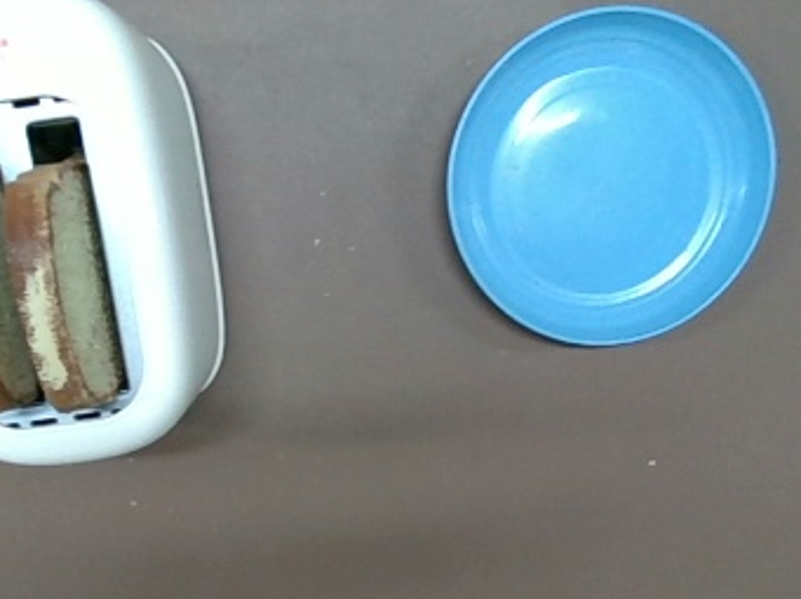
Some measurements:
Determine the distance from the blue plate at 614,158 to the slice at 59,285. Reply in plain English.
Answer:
~36.4 centimeters
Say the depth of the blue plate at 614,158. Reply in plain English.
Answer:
Its depth is about 55.8 centimeters.
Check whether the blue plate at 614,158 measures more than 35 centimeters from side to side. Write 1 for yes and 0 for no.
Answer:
0
